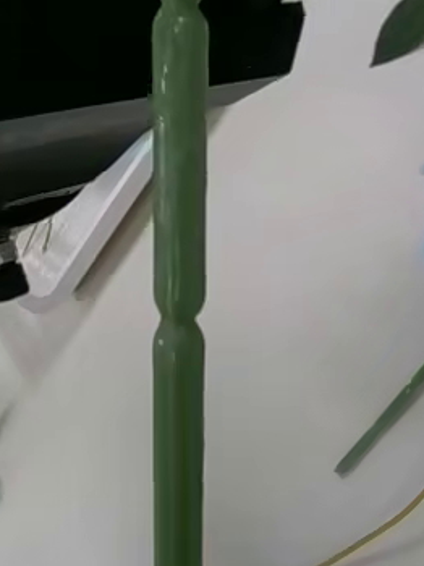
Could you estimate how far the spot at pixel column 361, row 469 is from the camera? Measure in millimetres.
357 mm
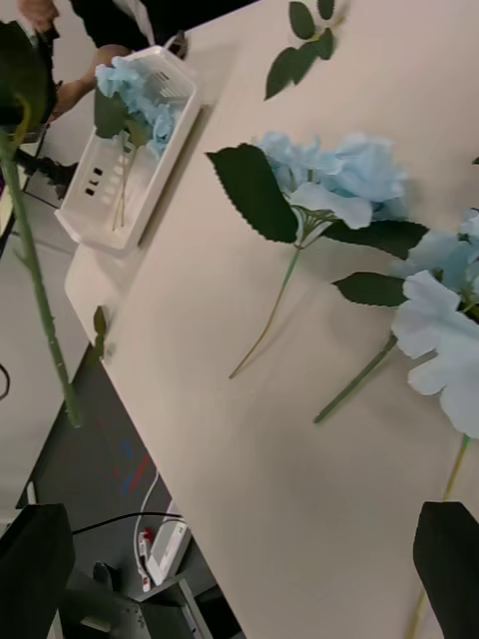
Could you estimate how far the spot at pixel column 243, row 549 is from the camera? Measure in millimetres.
394 mm
